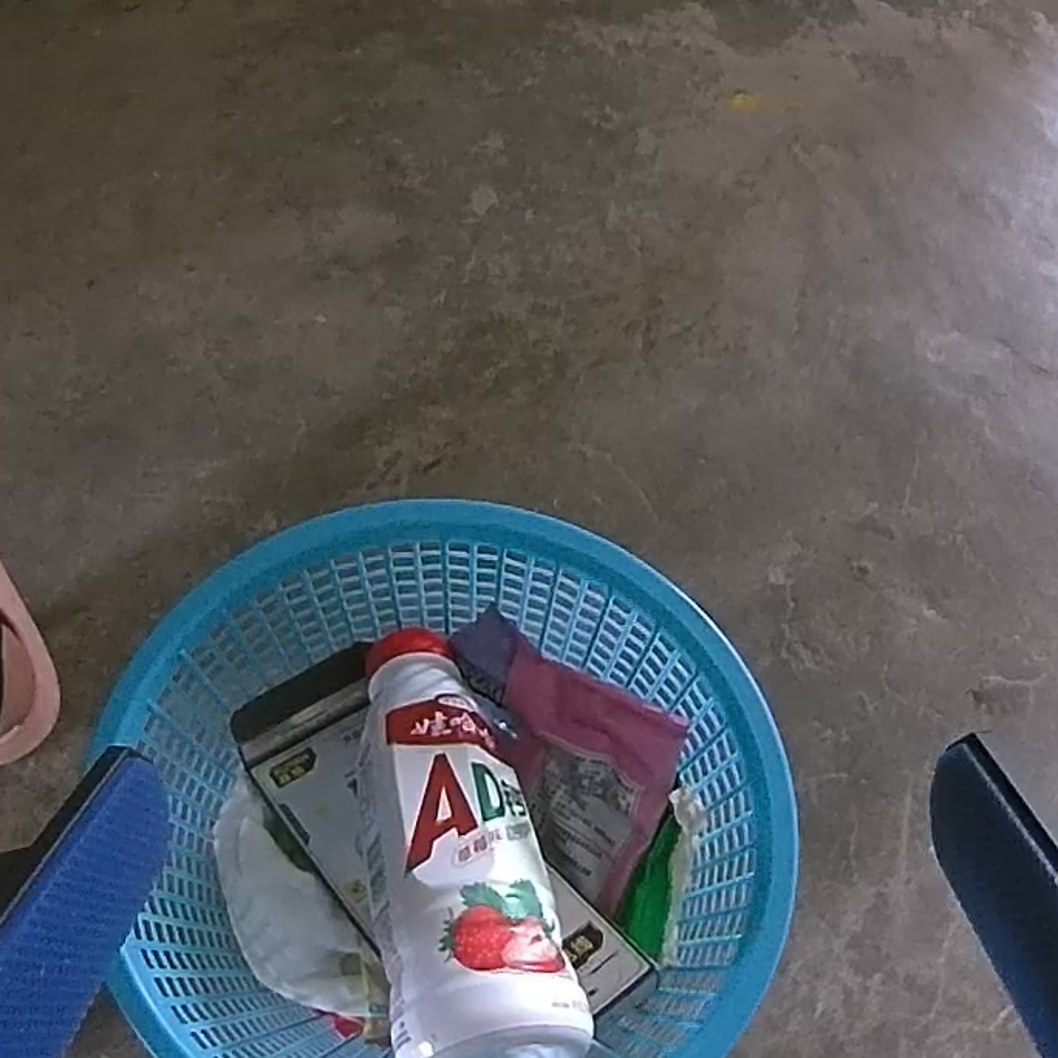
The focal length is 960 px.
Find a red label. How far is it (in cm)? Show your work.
Location: (440, 727)
Edges: (386, 719), (488, 724)
Size in the image = √((488 − 386)² + (724 − 719)²) = 102 px
Actual size ≈ 4.0 cm
Depth = focal length × actual size / size in the image = 960 × 4.0 / 102 = 37.6 cm
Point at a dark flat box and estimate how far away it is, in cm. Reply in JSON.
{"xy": [291, 733], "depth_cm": 40.6}
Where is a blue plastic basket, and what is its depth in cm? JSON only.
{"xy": [709, 648], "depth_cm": 34.8}
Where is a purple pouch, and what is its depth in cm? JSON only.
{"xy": [600, 757], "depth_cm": 39.2}
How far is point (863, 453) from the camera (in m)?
0.667
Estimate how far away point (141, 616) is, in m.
0.573
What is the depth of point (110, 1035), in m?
0.433
